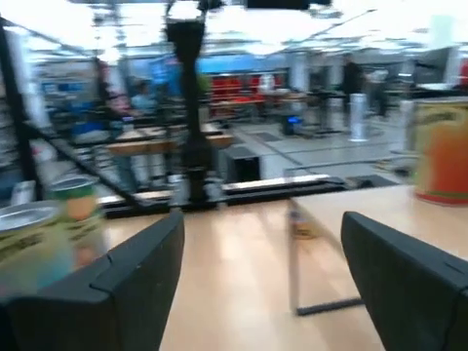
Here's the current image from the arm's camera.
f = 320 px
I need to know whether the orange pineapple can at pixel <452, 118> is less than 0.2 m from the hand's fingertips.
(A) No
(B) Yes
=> (A)
